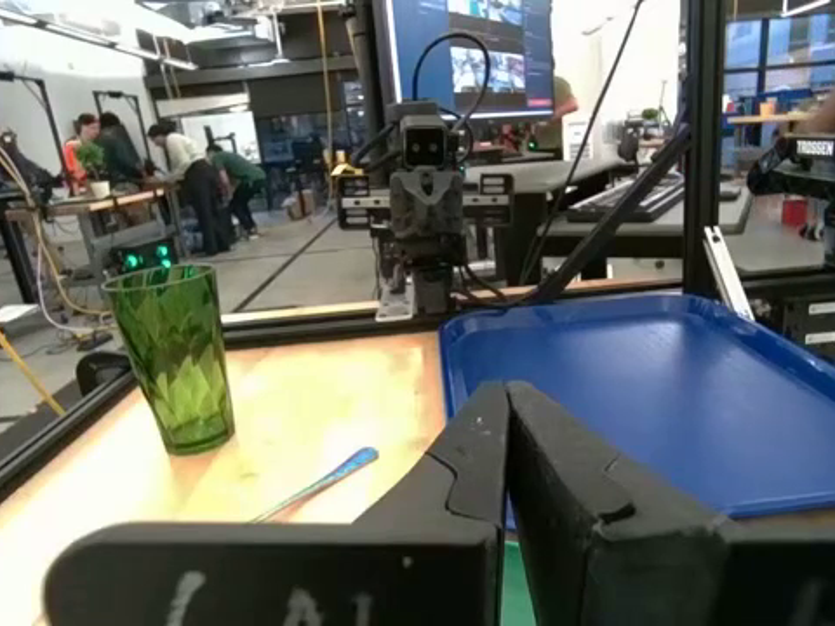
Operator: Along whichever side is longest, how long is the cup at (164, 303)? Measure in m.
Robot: Best guess, 0.17 meters.
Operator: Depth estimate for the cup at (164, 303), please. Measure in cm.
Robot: The cup at (164, 303) sits about 46 centimeters away.
